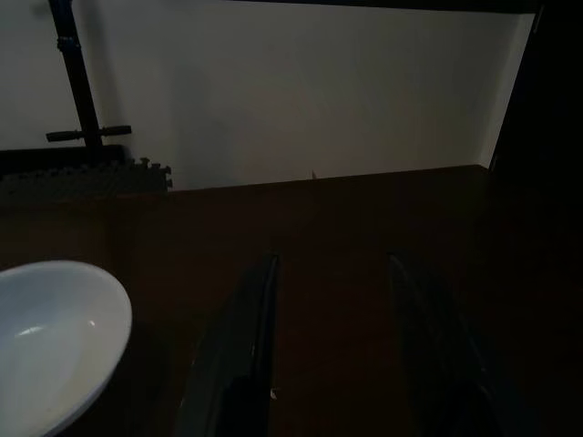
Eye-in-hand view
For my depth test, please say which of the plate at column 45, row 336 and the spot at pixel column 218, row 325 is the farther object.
the plate at column 45, row 336
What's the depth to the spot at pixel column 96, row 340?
around 28.3 centimetres
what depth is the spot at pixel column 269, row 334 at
around 7.6 centimetres
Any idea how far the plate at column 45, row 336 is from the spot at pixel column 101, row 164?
around 103.4 centimetres
